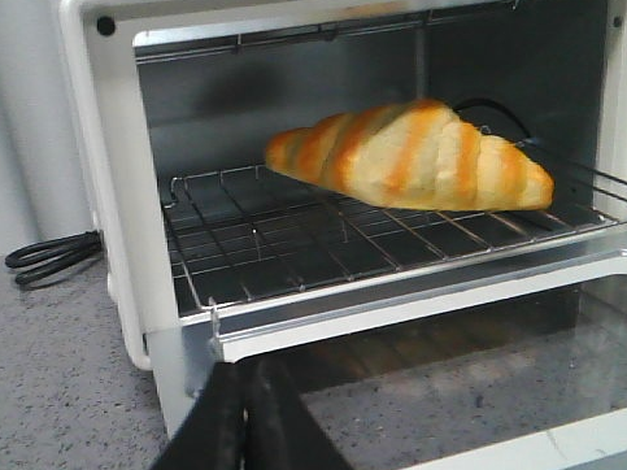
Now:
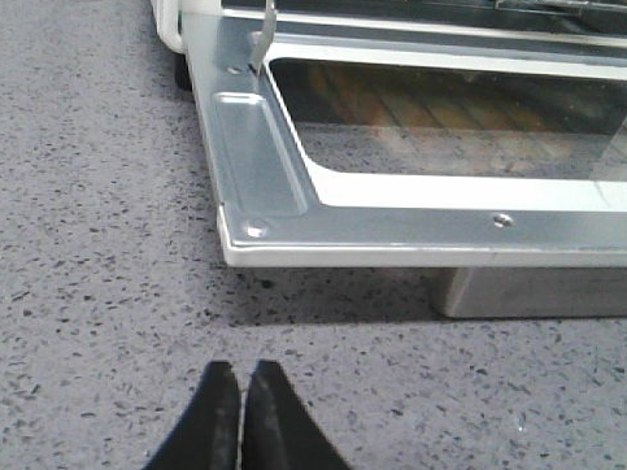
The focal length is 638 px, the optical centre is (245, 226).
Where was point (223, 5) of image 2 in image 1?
[181, 316]
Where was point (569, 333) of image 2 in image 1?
out of view
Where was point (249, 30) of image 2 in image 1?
[207, 337]
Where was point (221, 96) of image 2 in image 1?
hidden
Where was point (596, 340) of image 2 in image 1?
out of view
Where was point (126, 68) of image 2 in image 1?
[110, 381]
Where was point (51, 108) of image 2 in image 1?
[44, 455]
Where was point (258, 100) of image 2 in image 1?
hidden
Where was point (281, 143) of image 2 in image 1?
out of view
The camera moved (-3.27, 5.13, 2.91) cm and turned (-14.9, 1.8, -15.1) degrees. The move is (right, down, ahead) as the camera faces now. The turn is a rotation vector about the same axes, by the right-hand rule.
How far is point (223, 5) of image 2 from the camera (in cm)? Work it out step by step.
In image 1: (181, 316)
Lens distortion: small
Without the rotation = (181, 316) rotated by (14.9, -1.8, 15.1) degrees = (161, 128)
Parallax in y = 128 - 5 = 123 px
Pixels from centre = 128 - 226 = -98 px
Depth = (focal length * move down - pixels from centre * move ahead) / parallax = (638 * 5.13 - (-98) * 2.91) / 123 = (3272.94 - (-285.18)) / 123 = 3558.12 / 123 = 28.9 cm
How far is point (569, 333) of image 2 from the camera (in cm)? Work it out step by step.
In image 1: out of view, so can't triangulate
Depth by eye: about 20.3 cm
